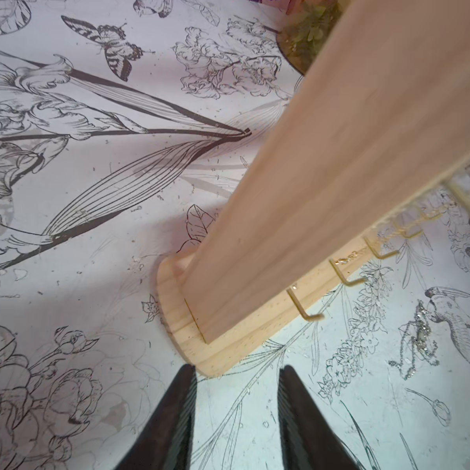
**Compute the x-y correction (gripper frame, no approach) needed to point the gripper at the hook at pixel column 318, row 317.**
72 millimeters right / 86 millimeters down.

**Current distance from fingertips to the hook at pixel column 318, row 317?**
162 millimeters.

